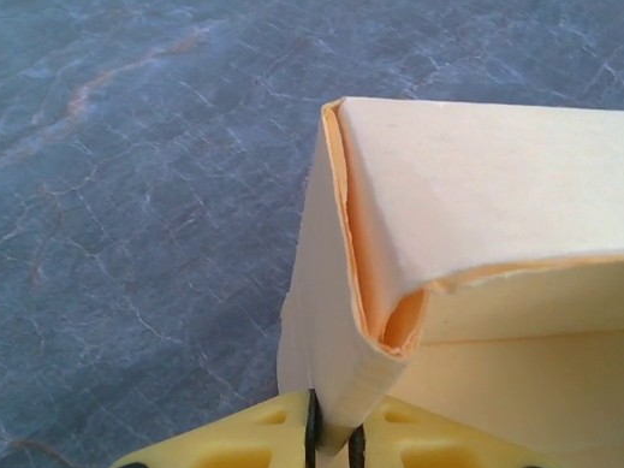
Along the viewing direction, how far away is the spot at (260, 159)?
Approx. 20.4 cm

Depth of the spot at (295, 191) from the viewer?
Approx. 19.6 cm

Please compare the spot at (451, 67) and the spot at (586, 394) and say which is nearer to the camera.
The spot at (586, 394)

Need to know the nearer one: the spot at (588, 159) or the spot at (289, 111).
The spot at (588, 159)

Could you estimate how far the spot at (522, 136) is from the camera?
Approx. 7.6 cm

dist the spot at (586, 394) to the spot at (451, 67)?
Approx. 18.3 cm

